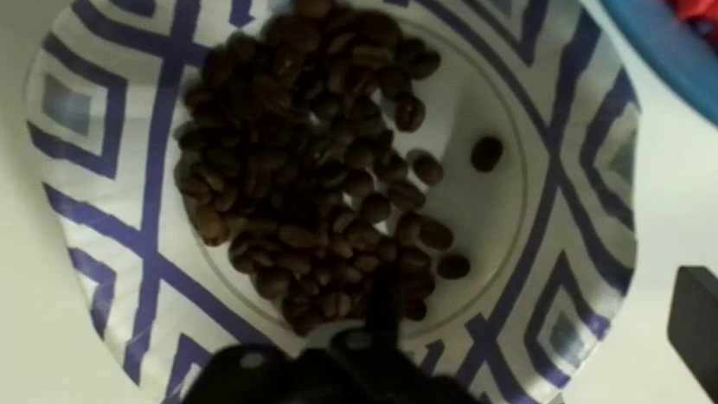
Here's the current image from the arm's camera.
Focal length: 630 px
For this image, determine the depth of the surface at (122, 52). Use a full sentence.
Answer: Measured from the camera, the surface at (122, 52) is 15.8 centimetres away.
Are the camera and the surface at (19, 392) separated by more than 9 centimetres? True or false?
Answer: true
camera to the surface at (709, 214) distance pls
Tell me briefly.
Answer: The surface at (709, 214) is at a depth of 17.8 centimetres.
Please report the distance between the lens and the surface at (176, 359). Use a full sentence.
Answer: The range from the camera to the surface at (176, 359) is 17.9 centimetres.
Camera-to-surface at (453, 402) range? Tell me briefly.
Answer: The depth at the surface at (453, 402) is 9.4 centimetres.
